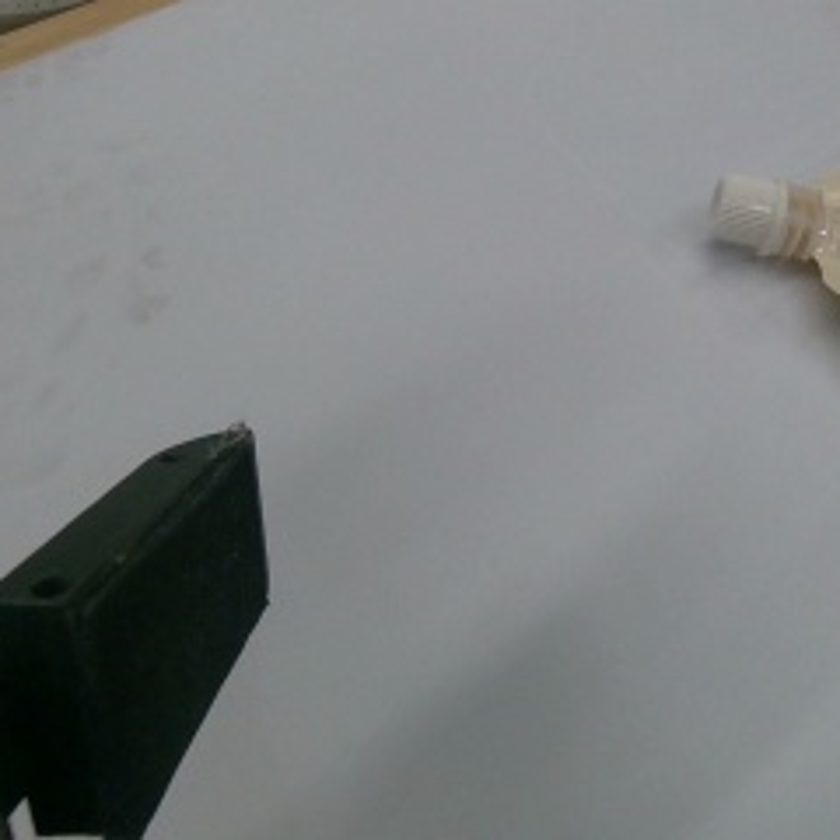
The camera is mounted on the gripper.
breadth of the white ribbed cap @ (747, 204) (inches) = 0.7
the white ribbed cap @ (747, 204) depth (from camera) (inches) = 7.8
